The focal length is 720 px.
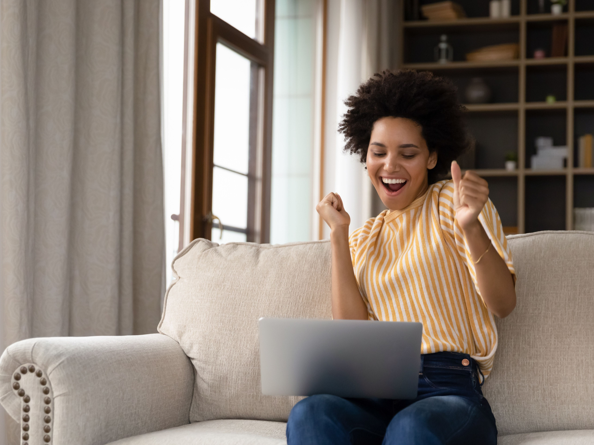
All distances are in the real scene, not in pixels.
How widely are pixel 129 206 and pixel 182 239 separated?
55cm

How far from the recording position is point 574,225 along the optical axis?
170 inches

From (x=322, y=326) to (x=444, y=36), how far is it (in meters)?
3.67

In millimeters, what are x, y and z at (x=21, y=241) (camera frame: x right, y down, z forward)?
(-762, 53, 2006)

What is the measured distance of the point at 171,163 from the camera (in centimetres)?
292

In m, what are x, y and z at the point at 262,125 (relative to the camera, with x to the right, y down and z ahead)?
(-0.18, -0.49, 3.61)

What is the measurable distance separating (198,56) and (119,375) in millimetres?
1818

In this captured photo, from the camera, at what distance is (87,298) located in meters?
2.30

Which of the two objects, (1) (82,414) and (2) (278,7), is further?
(2) (278,7)

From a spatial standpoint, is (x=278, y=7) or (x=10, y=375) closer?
(x=10, y=375)

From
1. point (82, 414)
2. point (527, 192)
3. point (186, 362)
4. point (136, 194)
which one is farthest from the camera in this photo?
point (527, 192)

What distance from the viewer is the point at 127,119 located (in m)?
2.46

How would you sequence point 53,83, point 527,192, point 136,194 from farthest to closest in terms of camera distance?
point 527,192 → point 136,194 → point 53,83

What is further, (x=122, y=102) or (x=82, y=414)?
(x=122, y=102)

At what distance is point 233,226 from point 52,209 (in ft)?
4.22

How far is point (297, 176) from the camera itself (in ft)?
12.8

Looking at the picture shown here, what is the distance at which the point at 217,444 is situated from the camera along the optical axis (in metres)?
1.40

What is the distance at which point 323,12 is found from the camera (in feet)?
13.8

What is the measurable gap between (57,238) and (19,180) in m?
0.24

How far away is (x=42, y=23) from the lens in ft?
7.08

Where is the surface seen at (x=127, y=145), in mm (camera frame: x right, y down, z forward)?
(-576, -261, 2459)

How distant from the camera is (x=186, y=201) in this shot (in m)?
3.01

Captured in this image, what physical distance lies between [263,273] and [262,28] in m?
2.15
